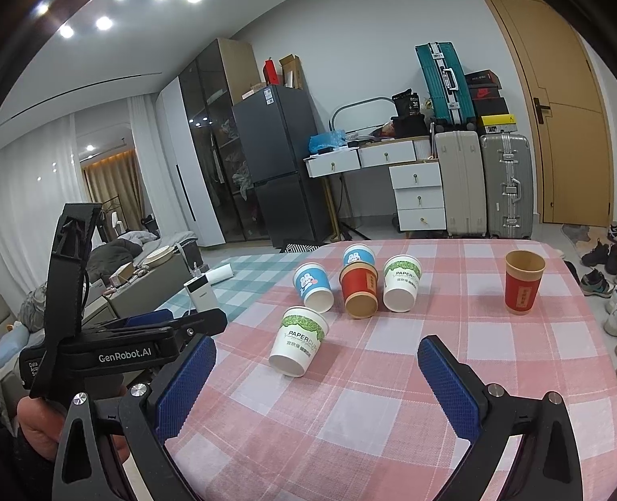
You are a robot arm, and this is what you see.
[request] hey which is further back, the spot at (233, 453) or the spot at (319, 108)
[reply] the spot at (319, 108)
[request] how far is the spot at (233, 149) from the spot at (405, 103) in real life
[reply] ~1.73 m
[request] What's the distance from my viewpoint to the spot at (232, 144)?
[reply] ~2.32 m
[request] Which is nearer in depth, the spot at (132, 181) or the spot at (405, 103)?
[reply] the spot at (405, 103)
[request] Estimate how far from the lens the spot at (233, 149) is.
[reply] ~2.34 m
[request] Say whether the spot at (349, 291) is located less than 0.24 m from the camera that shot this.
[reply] nope
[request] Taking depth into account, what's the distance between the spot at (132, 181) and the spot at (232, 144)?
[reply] ~2.91 m
